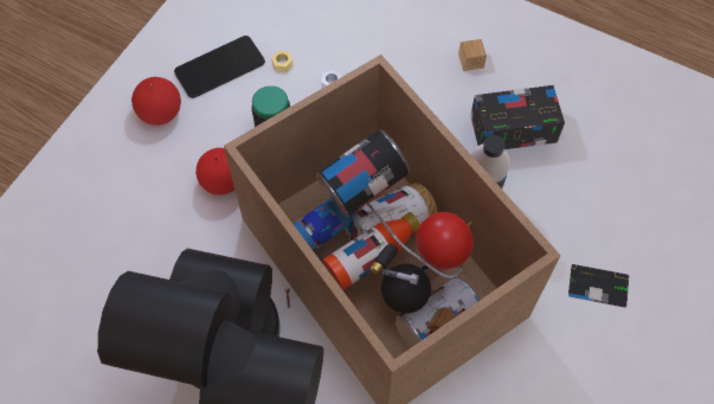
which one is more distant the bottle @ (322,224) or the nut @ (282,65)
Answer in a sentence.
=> The nut is deeper.
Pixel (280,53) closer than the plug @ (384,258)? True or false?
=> False
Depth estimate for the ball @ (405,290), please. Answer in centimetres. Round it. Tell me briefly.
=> Approximately 118 centimeters.
